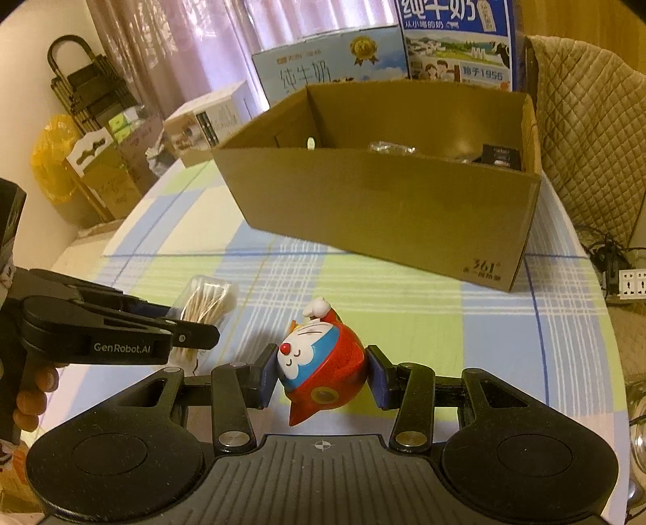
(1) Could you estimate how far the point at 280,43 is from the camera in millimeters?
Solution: 1125mm
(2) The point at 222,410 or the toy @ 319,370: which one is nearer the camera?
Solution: The point at 222,410
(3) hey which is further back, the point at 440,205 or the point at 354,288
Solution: The point at 354,288
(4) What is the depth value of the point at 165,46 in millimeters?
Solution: 1143mm
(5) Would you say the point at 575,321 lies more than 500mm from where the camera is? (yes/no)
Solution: No
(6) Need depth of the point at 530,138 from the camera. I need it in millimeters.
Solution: 207mm
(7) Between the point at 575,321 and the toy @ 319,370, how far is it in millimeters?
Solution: 254mm
